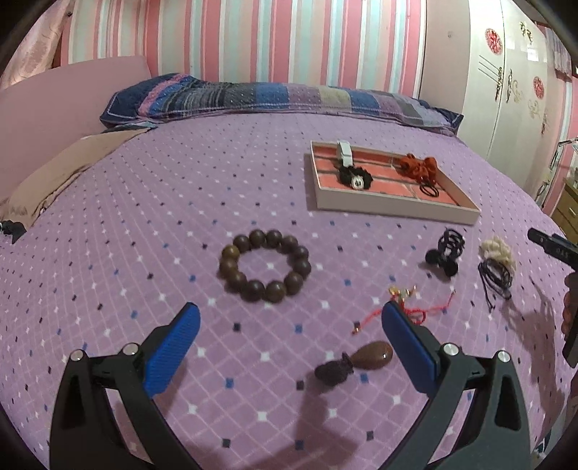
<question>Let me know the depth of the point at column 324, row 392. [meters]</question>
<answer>0.138 m.</answer>
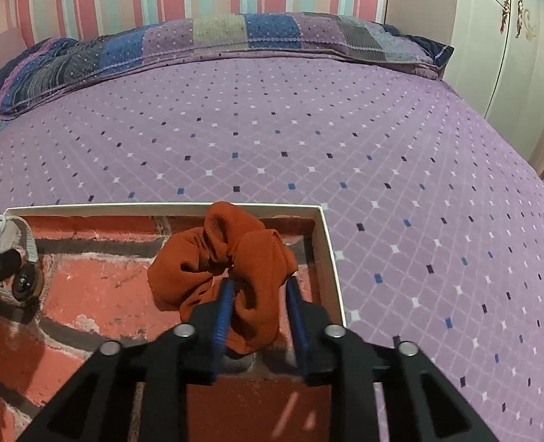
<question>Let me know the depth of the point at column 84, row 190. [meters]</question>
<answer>0.218 m.</answer>
